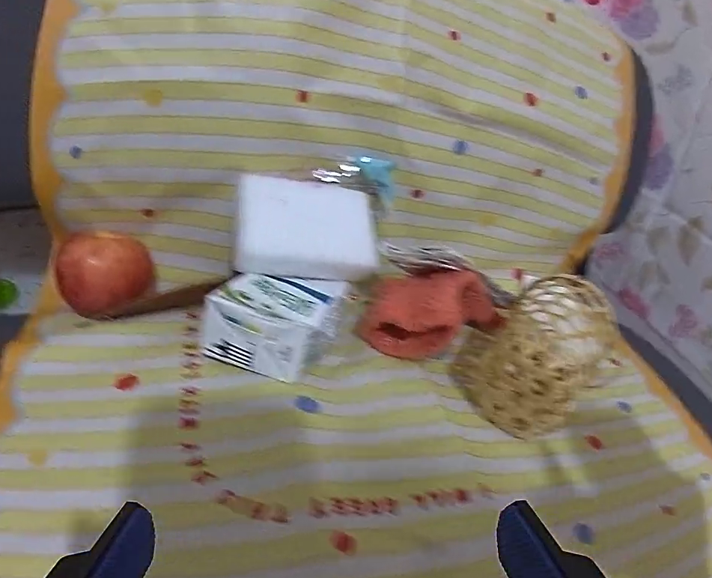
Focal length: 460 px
**As seen in the photo, which lies farther from the camera: the spot at (174, 84) or the spot at (337, 530)?**
The spot at (174, 84).

**Depth to the spot at (272, 366), please. Answer in centimeters.**
27.6 centimetres.

**What's the depth to the spot at (223, 95), in centimeters?**
31.5 centimetres.

**Range to the spot at (98, 305), in centimeters?**
31.1 centimetres.

**I need to know if the spot at (1, 570) is closer than 30 centimetres to the camera. (Y/N)**
Y.

